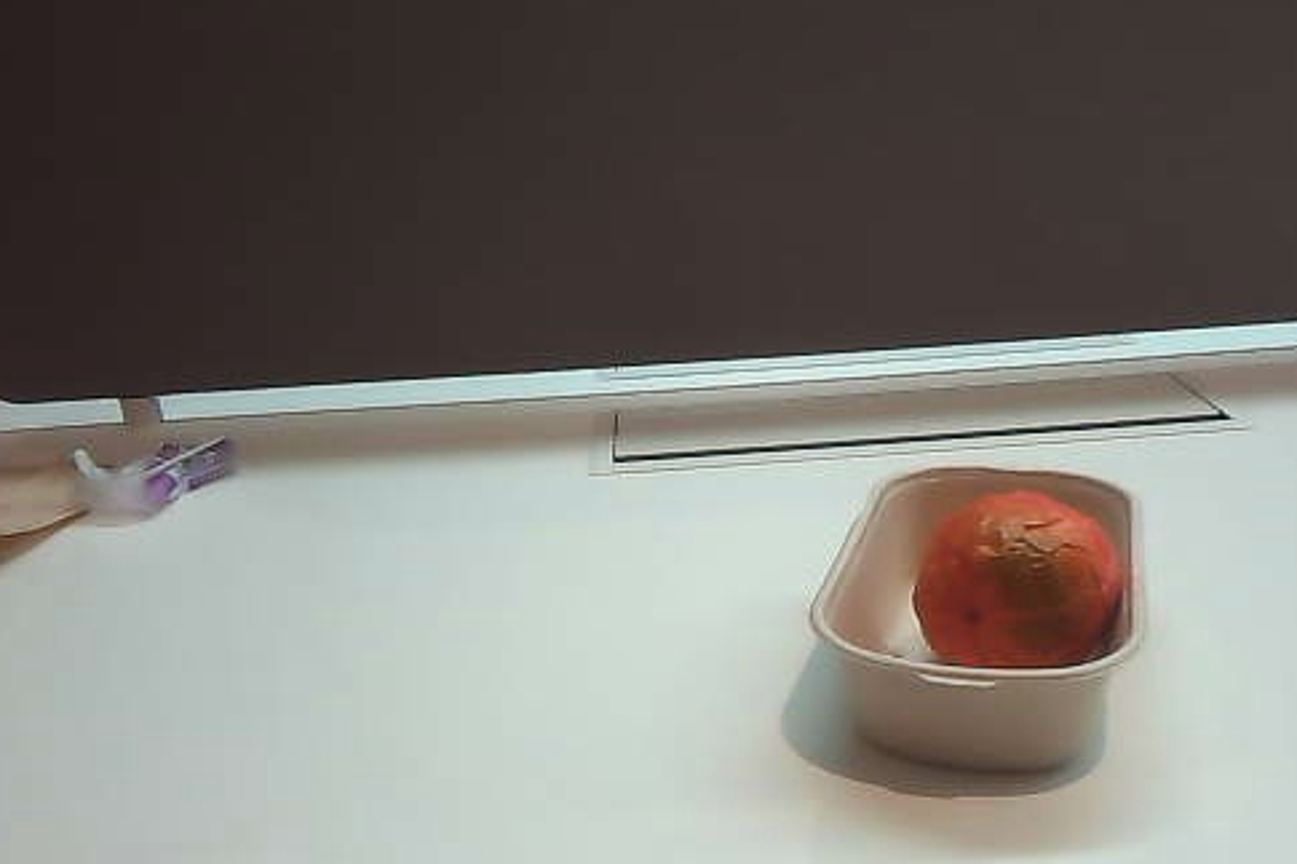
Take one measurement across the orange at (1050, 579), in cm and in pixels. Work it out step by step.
Actual size ≈ 7.4 cm
Edge pixels: (915, 579), (1127, 579)
Size in the image = 1127 - 915 = 212 px
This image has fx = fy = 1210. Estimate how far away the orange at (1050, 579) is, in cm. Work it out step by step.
Depth = focal length · actual size / size in the image = 1210 · 7.4 / 212 = 42.2 cm
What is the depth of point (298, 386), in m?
0.794
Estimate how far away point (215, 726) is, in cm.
46.3
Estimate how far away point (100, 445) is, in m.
0.771
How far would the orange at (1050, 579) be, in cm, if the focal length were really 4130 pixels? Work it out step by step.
Depth = focal length · actual size / size in the image = 4130 · 7.4 / 212 = 144.2 cm
